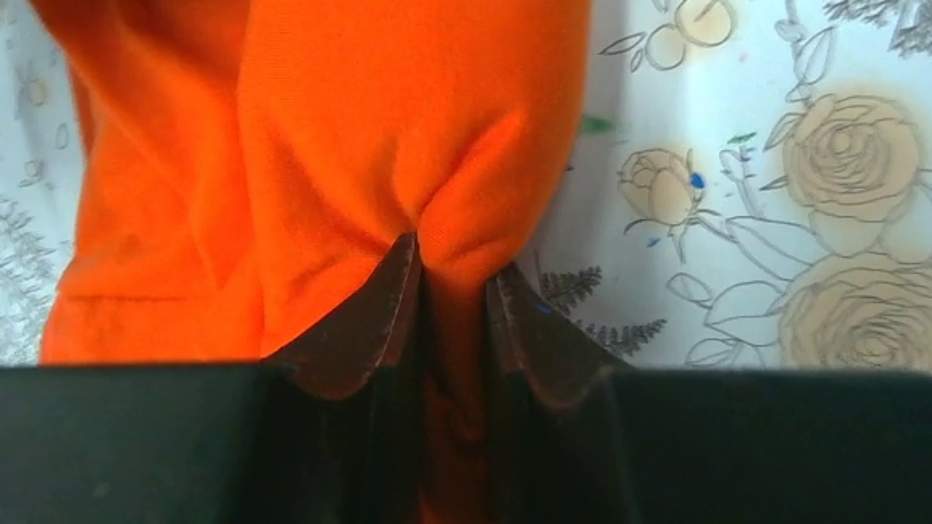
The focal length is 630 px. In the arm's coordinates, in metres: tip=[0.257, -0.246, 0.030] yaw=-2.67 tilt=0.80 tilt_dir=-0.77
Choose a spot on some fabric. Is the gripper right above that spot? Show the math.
Fabric: at (336, 70)
Going straight down, the gripper lands at: (476, 238)
Error right in the image ≈ -0.015 m
Error up in the image ≈ 0.041 m
Image right, in the arm's axes = (cos(yaw), sin(yaw)) = (cos(-2.67), sin(-2.67)) = (-0.891, -0.454)
Image up, in the arm's axes = (-sin(yaw), cos(yaw)) = (0.454, -0.891)
Move = error right · image right + error up · image up = -0.015 · (-0.891, -0.454) + 0.041 · (0.454, -0.891) = (0.032, -0.030) m
Target = tip + move = (0.257, -0.246) + (0.032, -0.030) = (0.289, -0.276) m
Length of the move = √(0.032² + (-0.030)²) = 0.044 m
Lined up (within 0.02 m)? 0.044 ≥ 0.02, so no
